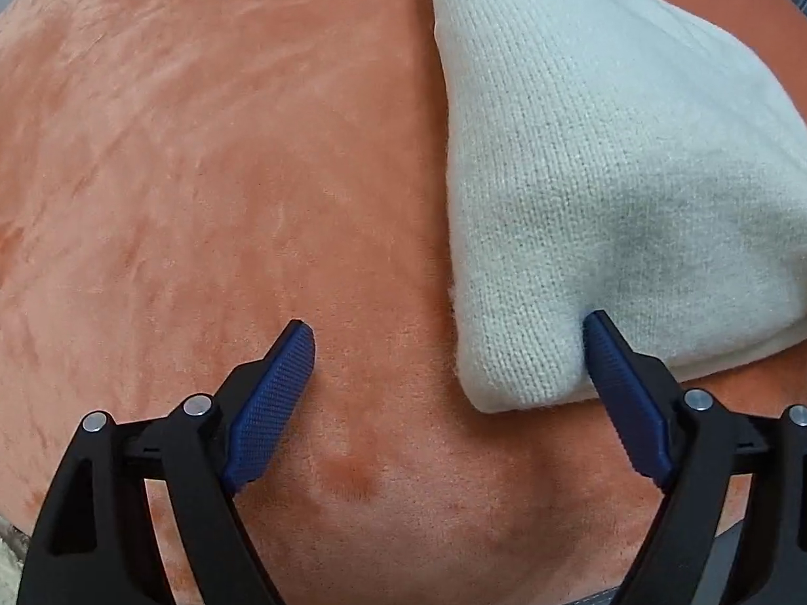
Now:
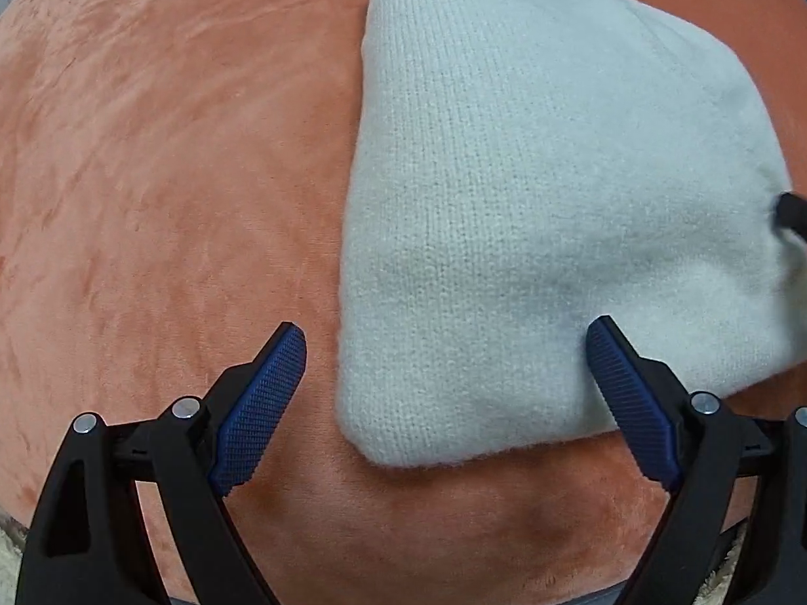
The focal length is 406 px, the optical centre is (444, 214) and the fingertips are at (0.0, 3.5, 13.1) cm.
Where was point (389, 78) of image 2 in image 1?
[479, 45]
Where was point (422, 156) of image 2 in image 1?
[529, 103]
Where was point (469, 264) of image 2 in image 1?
[592, 190]
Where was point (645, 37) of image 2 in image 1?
[681, 32]
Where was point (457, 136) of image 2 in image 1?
[558, 82]
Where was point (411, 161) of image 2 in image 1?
[519, 109]
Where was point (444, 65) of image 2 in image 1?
[532, 27]
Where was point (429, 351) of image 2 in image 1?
[567, 279]
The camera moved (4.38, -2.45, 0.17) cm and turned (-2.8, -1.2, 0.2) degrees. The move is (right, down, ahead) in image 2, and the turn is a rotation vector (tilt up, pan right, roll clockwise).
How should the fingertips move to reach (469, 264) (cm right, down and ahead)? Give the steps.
Same point in image 1: (592, 190)
Lens distortion: small
With the camera's turn undone = (592, 190) rotated by (2.8, 1.2, -0.2) degrees = (602, 169)
Shift in x = 602 - 469 = 133 px
Pixels from centre = 602 - 444 = 158 px
Depth = (focal length · move right - pixels from centre · move ahead) / shift = (406 · 4.38 - 158 · 0.17) / 133 = (1778.28 - 26.86) / 133 = 1751.42 / 133 = 13.2 cm
Right of the camera = (x - centre x) · depth / focal length = (469 - 444) · 13.2 / 406 = 0.8 cm
Down from the camera = (y - centre y) · depth / focal length = (264 - 214) · 13.2 / 406 = 1.6 cm
From the fingertips = (right, down, depth) - fingertips = (0.8, 1.6, 13.2) - (0.0, 3.5, 13.1) = (0.8, -1.9, 0.1) cm
Would the fingertips close on that exact spot? maybe
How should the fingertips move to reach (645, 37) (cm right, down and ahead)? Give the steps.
Same point in image 1: (681, 32)
Lens distortion: too large to triangulate
Depth by eye ≈ 19.6 cm
Right of the camera ≈ 11.5 cm
Down from the camera ≈ -10.1 cm
From the fingertips = (right, down, depth) - fingertips = (11.5, -10.1, 19.6) - (0.0, 3.5, 13.1) = (11.5, -13.6, 6.5) cm
Would the fingertips close on that exact spot? no
